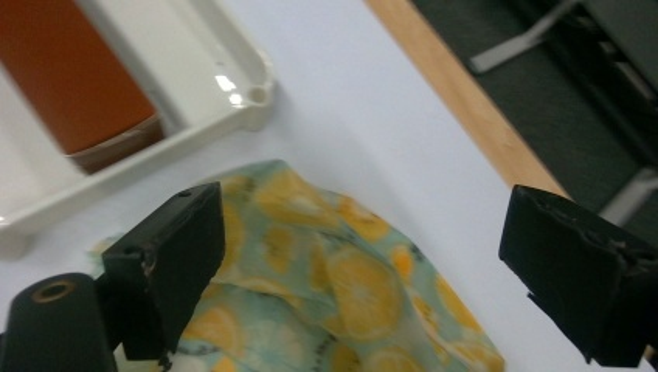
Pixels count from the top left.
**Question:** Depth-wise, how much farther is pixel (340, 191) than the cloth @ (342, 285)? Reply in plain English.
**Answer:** Close to 7.0cm.

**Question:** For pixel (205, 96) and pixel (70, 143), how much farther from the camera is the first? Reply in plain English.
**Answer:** 8.7cm more distance.

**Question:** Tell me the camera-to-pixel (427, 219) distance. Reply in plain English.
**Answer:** It's about 27.6cm away.

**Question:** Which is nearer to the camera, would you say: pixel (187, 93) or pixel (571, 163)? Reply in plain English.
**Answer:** It looks like pixel (187, 93) is nearer.

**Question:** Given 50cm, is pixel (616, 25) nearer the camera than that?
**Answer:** no

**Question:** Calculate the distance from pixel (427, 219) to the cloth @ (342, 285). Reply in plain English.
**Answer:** Straight line: 11.6cm.

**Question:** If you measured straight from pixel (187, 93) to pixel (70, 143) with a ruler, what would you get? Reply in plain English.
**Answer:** 9.8cm or so.

